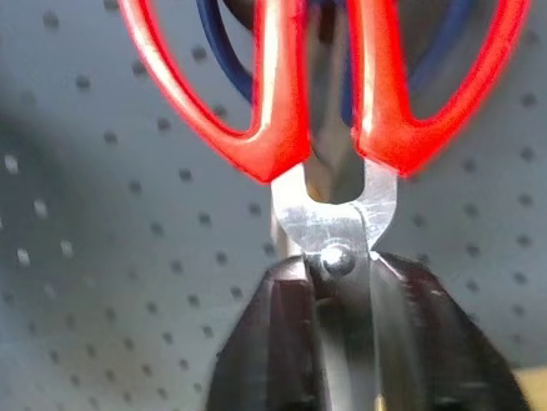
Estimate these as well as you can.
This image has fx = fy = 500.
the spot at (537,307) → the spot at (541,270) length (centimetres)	3
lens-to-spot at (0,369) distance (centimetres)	32
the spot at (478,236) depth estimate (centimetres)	23
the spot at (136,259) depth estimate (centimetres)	25
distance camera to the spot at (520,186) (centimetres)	21
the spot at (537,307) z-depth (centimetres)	26
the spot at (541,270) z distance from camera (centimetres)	24
